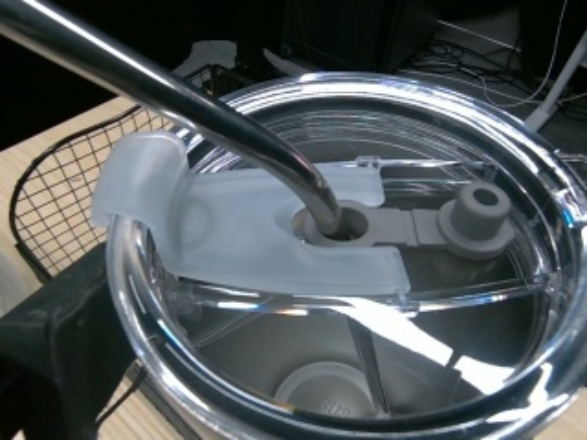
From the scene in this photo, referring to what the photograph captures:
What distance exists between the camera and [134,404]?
318 mm

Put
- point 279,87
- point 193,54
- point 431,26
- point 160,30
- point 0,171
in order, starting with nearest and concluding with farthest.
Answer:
point 279,87 < point 0,171 < point 160,30 < point 193,54 < point 431,26

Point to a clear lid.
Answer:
(360,266)

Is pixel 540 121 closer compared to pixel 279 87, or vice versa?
pixel 279 87

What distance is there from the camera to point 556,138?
1.639m

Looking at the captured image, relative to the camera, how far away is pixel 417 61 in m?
1.946

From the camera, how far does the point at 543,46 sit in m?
1.698

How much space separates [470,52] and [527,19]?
34.0 centimetres

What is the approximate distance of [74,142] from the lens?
0.516 m

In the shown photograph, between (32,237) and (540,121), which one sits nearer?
(32,237)

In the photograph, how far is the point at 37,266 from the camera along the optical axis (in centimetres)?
31.3

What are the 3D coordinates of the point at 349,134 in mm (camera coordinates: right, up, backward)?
(16, 25, -115)

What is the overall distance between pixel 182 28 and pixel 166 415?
1414 millimetres

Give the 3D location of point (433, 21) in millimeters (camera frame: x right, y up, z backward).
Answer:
(687, 974, -1916)

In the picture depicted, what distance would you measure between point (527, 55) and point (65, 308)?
7.202 ft

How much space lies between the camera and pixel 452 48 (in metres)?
2.047

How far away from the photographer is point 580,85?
1718 mm

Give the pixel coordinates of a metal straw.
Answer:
(195,101)

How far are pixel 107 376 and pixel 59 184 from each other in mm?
469
